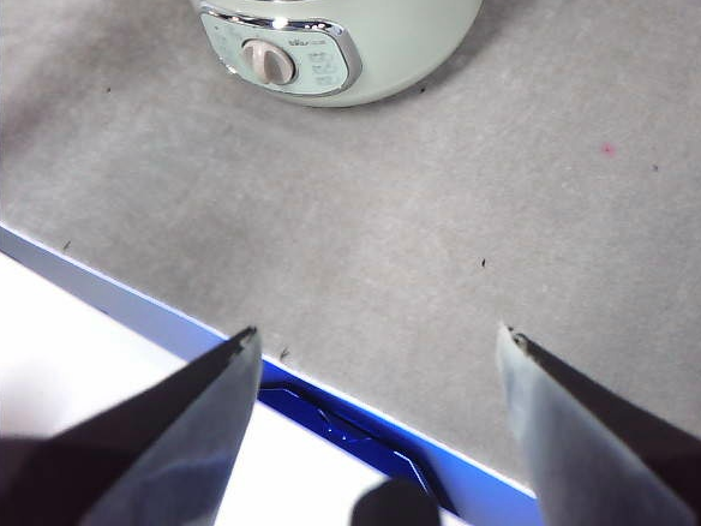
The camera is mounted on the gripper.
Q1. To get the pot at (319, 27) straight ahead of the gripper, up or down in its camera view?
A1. Up.

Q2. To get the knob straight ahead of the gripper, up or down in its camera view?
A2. Up.

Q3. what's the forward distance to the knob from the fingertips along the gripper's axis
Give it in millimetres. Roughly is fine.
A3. ~294 mm.

